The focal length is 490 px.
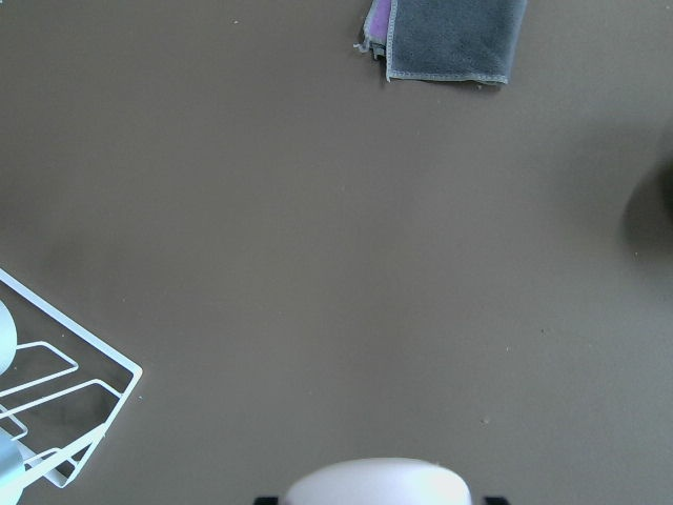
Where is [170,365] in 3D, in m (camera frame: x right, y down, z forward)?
(-0.154, 0.106, 0.449)

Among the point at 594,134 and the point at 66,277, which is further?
the point at 66,277

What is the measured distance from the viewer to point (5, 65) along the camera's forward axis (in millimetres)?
460

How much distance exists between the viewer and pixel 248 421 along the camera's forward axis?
1.455 feet

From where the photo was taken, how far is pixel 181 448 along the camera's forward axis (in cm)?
44.9

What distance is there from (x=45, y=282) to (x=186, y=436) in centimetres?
19.6

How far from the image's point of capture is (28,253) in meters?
0.46

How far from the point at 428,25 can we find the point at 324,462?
15.54 inches

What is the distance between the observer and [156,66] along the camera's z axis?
17.61 inches

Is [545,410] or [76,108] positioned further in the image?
[76,108]

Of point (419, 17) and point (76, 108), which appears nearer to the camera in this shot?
point (419, 17)

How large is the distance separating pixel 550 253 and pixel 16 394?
0.51m

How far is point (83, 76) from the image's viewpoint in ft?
1.49

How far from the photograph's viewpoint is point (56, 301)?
45.8 cm

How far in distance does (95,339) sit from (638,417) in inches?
19.27

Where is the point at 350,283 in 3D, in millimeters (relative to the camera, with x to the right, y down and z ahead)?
(12, 29, 435)

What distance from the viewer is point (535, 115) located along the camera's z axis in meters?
0.42

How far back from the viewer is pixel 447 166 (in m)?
0.43

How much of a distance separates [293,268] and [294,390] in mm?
110

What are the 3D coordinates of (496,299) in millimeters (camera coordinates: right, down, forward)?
(139, 42, 425)

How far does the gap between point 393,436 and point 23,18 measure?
0.52 metres
